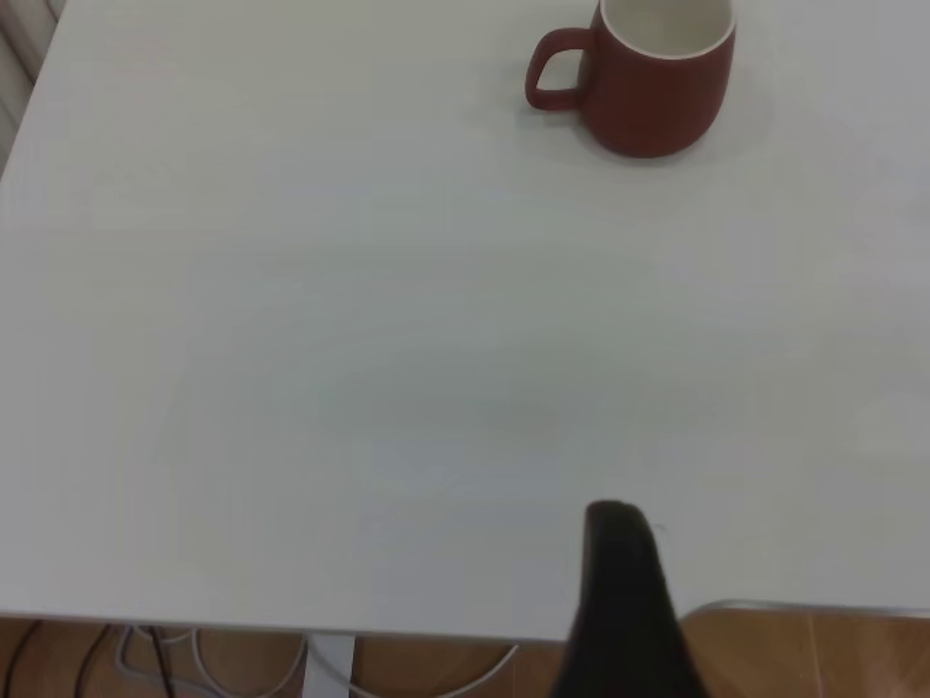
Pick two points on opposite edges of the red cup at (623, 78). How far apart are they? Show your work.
True size ≈ 12.1 cm
Endpoints: (526, 78), (727, 78)
Size in pixels = 727 − 526 = 201 px
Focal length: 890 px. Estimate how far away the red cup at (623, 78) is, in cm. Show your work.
Depth = focal length × true size ÷ size in pixels = 890 × 12.1 ÷ 201 = 53.6 cm
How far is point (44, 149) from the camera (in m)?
0.590
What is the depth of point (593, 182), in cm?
57.7
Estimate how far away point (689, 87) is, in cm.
51.8
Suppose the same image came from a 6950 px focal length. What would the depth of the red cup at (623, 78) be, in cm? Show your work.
Depth = focal length × true size ÷ size in pixels = 6950 × 12.1 ÷ 201 = 418.4 cm
